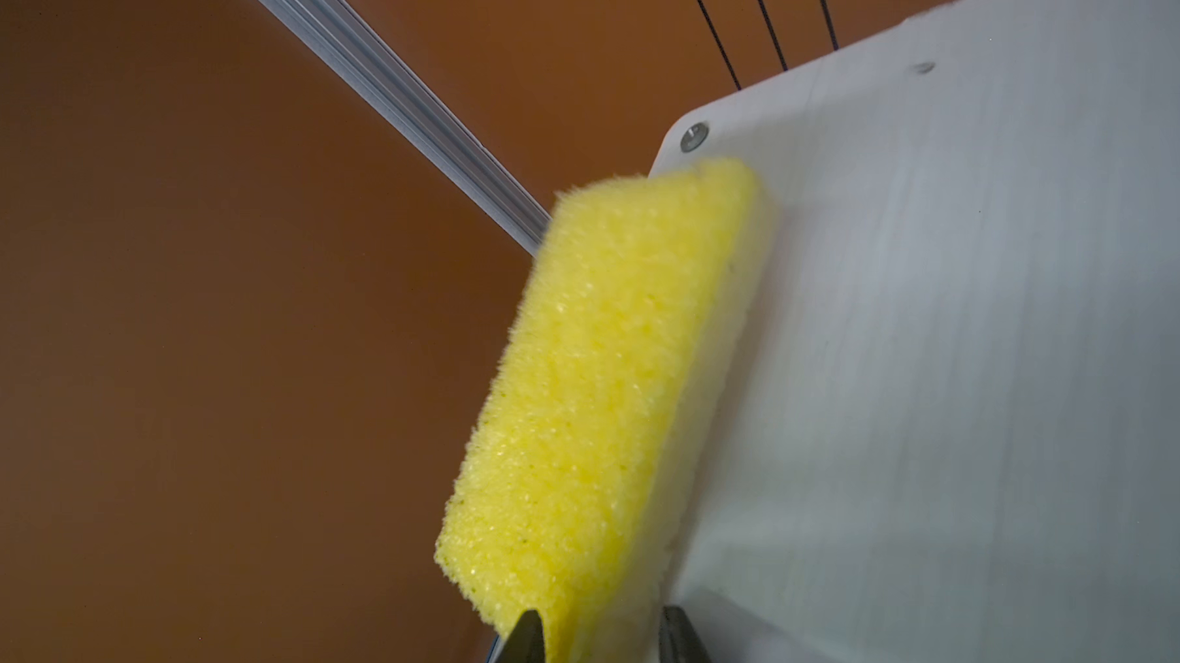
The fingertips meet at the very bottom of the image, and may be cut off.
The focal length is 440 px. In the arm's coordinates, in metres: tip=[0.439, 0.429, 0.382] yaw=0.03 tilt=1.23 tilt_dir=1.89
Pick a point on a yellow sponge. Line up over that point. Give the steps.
Yellow sponge: pixel (566, 507)
Where the gripper would land: (596, 630)
Offset right in the picture ≈ -0.002 m
Offset up in the picture ≈ 0.023 m
Picture right, in the arm's axes = (cos(yaw), sin(yaw)) = (cos(0.03), sin(0.03)) = (1.000, 0.030)
Picture up, in the arm's axes = (-sin(yaw), cos(yaw)) = (-0.030, 1.000)
Move = offset right * picture right + offset up * picture up = -0.002 * (1.000, 0.030) + 0.023 * (-0.030, 1.000) = (-0.003, 0.023) m
New position = tip + move = (0.439, 0.429) + (-0.003, 0.023) = (0.436, 0.452) m
Distance to move = sqrt((-0.003)^2 + 0.023^2) = 0.023 m
Lined up before the move (within 0.02 m)? 0.023 >= 0.02, so no
